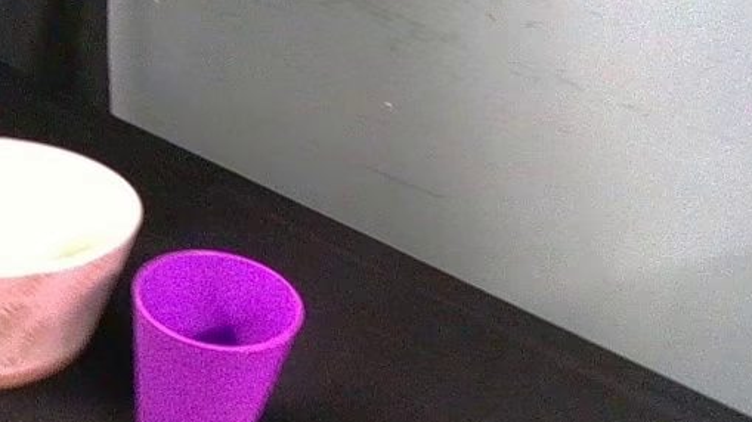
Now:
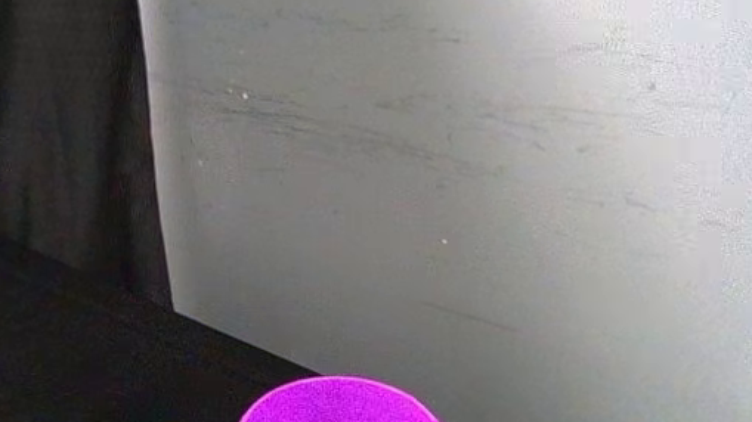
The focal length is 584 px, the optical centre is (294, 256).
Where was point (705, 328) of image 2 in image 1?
[603, 204]
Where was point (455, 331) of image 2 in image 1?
[385, 194]
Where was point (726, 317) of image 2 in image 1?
[621, 196]
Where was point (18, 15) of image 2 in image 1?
out of view
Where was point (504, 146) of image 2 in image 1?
[459, 13]
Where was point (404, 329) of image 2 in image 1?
[337, 189]
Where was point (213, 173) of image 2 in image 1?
[168, 13]
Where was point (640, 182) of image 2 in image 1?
[574, 60]
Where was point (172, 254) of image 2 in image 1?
[115, 97]
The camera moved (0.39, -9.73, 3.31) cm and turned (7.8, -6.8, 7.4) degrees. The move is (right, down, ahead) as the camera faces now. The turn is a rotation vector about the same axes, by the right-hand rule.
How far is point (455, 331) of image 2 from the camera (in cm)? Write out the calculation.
Match in image 1: (385, 194)
Lens distortion: small
Corrected for the turn = (385, 194) rotated by (-7.8, 6.8, -7.4) degrees = (453, 257)
Parallax in y = 257 - 331 = -74 px
Pixels from centre = 257 - 256 = 1 px
Depth = (focal length * move down - pixels from centre * move ahead) / parallax = (584 * (-9.73) - 1 * 3.31) / (-74) = (-5682.32 - 3.31) / (-74) = -5685.63 / (-74) = 76.8 cm
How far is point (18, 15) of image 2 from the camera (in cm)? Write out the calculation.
Match in image 1: out of view, so can't triangulate
Depth by eye ~ 80.0 cm
